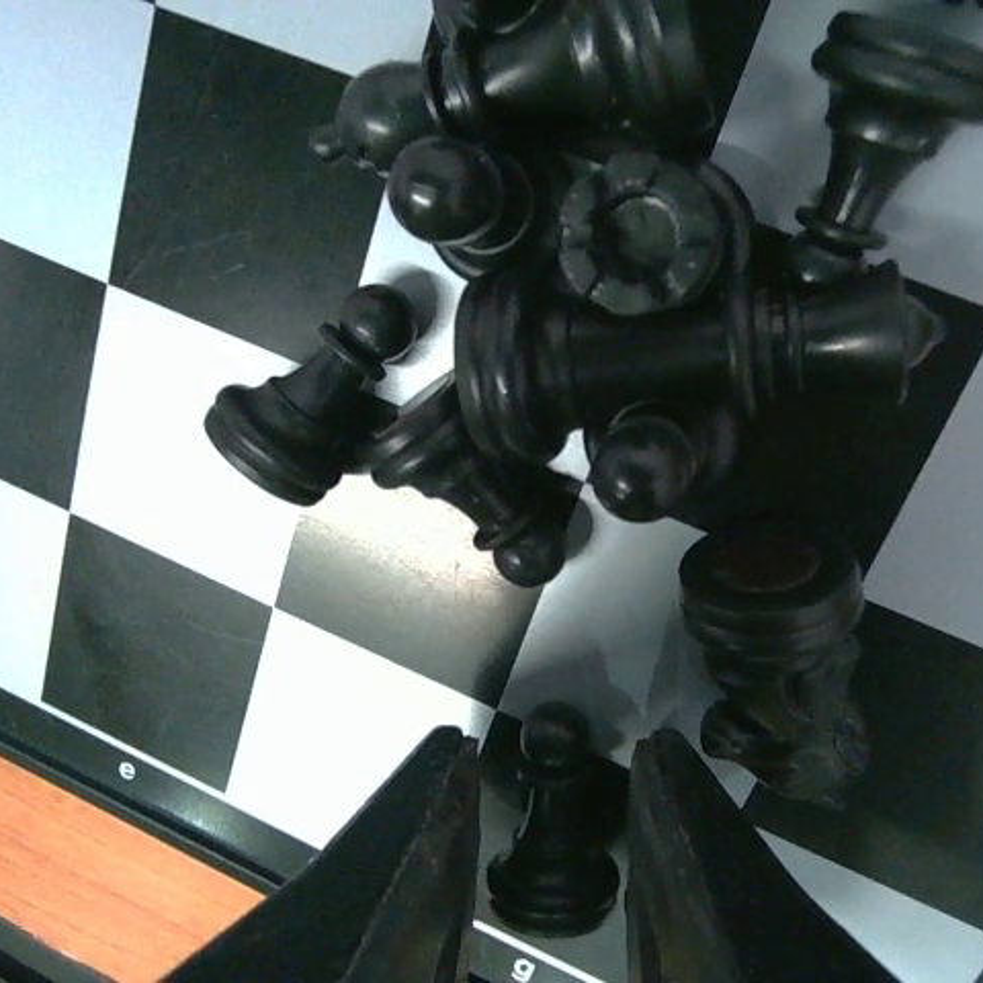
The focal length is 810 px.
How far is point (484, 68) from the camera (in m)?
0.068
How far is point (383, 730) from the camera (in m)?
0.104
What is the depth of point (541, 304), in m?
0.072
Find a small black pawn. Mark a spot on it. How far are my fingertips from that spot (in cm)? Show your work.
Where the fingertips would meet: at (564, 760), depth: about 9.6 cm
Small black pawn: at (291, 429), depth: about 8.2 cm
Forward = object depth - fingertip depth = 8.2 - 9.6 = -1.4 cm
Right of the fingertips: about -2.8 cm
Down from the fingertips: about -3.9 cm
Straight-line distance = sqrt(forward^2 + right^2 + down^2) = sqrt((-1.4)^2 + (-2.8)^2 + (-3.9)^2) = 5.0 cm
